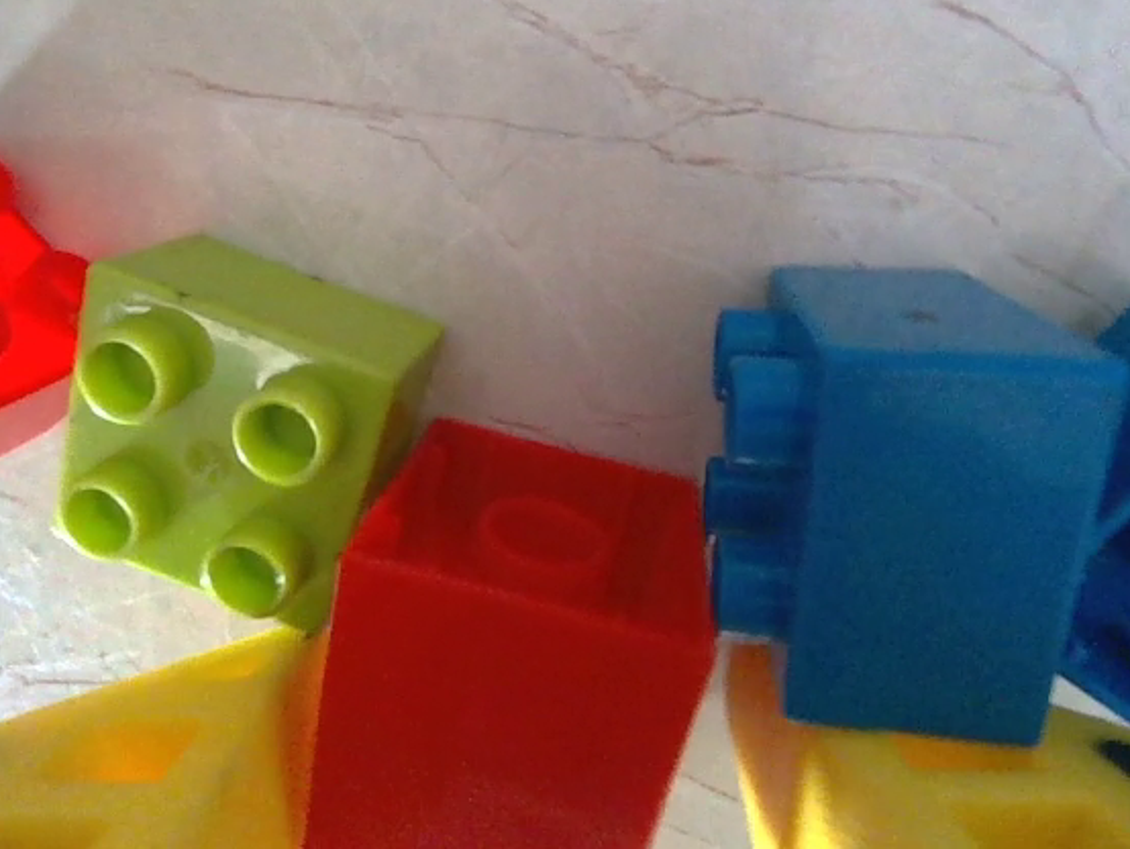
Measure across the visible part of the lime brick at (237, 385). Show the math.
Physical size ≈ 3.5 cm
Endpoints: (169, 573), (282, 265)
Apparent size = √((282 - 169)² + (573 - 265)²) = 328 px
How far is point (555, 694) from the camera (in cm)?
6.7
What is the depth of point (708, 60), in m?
0.078
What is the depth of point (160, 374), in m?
0.073
